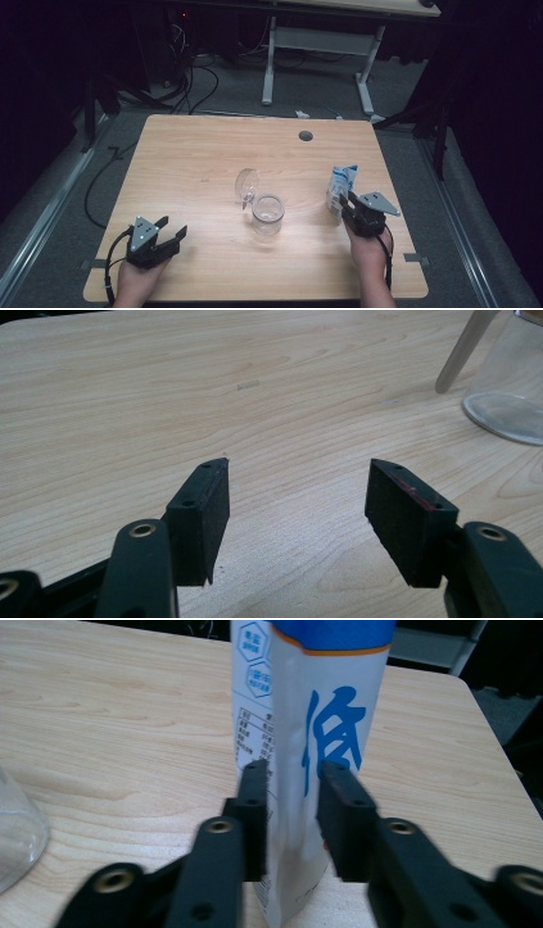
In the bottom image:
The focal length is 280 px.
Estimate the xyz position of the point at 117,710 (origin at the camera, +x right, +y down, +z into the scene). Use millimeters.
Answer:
(-170, -70, 306)

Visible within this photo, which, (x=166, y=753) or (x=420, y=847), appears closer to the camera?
(x=420, y=847)

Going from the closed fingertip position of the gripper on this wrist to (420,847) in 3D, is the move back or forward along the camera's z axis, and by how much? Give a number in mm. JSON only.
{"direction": "back", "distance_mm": 49}

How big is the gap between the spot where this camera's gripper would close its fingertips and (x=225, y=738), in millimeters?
179

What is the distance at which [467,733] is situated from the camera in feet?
0.999

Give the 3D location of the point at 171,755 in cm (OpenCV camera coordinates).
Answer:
(-9.3, -1.7, 25.7)

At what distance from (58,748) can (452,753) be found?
0.381 m

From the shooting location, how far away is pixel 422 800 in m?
0.232

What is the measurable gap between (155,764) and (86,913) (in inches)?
8.39

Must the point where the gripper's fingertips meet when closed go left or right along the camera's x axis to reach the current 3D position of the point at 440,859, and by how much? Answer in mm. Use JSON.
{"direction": "right", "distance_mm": 27}

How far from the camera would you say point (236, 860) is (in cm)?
5.9

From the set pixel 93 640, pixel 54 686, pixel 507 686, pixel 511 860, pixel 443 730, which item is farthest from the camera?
pixel 507 686

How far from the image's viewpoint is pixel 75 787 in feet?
0.738

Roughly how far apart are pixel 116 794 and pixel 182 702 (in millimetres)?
141

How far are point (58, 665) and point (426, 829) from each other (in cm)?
47.7

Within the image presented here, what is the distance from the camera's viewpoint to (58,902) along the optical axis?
0.533 ft

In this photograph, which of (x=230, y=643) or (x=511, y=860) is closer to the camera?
(x=511, y=860)

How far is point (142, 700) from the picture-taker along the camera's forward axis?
322 mm

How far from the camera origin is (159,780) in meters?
0.234

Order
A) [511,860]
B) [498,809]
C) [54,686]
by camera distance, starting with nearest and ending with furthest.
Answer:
[511,860], [498,809], [54,686]

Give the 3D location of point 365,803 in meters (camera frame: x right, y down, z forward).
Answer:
(0.025, 0.008, 0.075)

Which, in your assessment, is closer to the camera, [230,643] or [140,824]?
[140,824]

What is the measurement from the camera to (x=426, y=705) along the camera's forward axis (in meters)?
0.343

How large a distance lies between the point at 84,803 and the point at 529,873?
25.2 centimetres

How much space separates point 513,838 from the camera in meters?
0.209

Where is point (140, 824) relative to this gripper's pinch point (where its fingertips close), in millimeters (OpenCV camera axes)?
(-105, 31, 91)

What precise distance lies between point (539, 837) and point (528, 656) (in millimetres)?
1824
